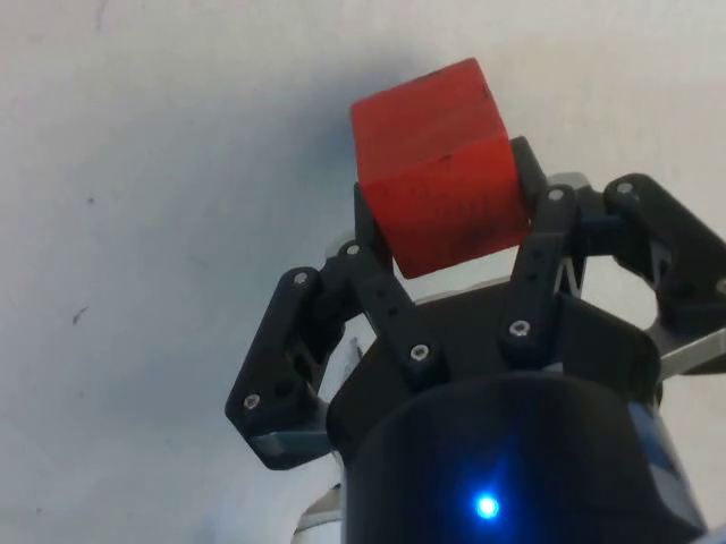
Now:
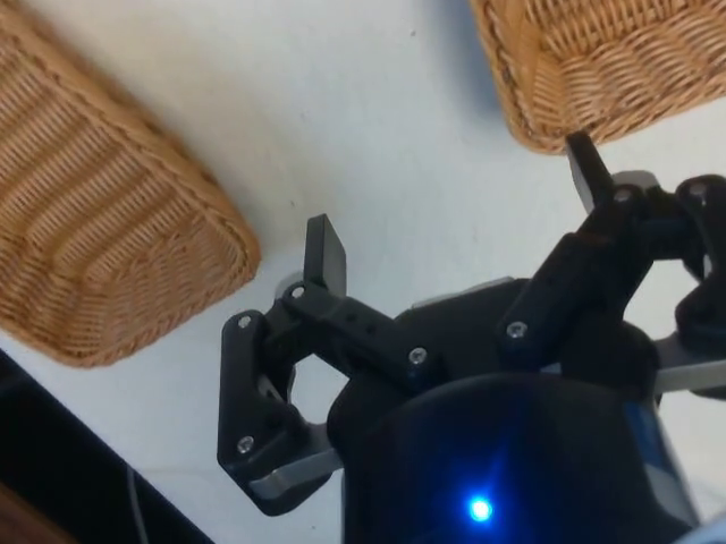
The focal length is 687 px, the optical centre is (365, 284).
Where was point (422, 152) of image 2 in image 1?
out of view
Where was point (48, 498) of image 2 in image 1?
out of view
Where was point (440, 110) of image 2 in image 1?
out of view
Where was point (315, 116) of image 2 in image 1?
out of view
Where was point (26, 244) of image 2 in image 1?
out of view
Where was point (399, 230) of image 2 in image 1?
out of view
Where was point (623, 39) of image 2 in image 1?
out of view
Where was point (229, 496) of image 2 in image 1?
out of view
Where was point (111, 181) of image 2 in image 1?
out of view
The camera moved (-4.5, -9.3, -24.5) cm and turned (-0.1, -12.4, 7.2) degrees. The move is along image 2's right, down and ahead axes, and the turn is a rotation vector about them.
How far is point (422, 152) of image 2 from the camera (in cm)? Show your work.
Match in image 1: out of view, so can't triangulate
Depth by eye ≈ 46.1 cm
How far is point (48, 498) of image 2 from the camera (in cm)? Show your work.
Match in image 1: out of view, so can't triangulate
Depth by eye ≈ 97.7 cm
